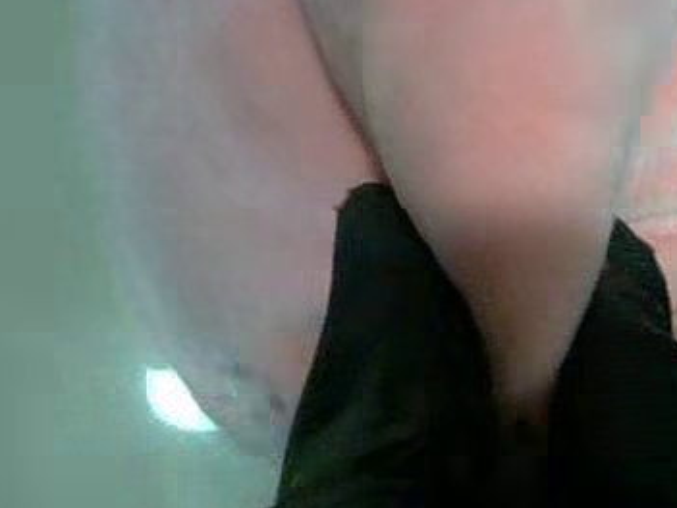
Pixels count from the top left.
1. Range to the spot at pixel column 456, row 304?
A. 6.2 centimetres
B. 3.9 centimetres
A
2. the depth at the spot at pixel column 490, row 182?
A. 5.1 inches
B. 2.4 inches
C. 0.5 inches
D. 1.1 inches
B
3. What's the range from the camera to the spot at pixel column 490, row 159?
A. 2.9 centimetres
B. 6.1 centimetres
B
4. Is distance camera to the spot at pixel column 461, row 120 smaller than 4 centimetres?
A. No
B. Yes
A
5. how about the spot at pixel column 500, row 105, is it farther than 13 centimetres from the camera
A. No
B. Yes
A
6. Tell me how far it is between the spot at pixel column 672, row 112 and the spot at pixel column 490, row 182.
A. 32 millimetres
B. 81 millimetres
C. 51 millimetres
C
